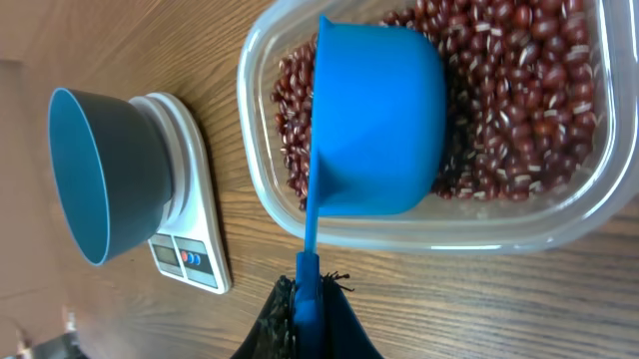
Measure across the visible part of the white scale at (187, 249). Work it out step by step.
Physical size ≈ 21.8 cm
Edges: (157, 93), (194, 286)
Size in the image = √((194 - 157)² + (286 - 93)²) = 197 px
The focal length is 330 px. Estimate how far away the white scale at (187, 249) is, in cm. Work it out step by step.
Distance from the camera = focal length × physical size / size in the image = 330 × 21.8 / 197 = 36.5 cm
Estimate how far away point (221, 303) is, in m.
0.367
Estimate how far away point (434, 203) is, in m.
0.152
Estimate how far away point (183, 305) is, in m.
0.432
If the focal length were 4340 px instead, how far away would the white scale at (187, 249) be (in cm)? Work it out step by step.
Distance from the camera = focal length × physical size / size in the image = 4340 × 21.8 / 197 = 480.3 cm
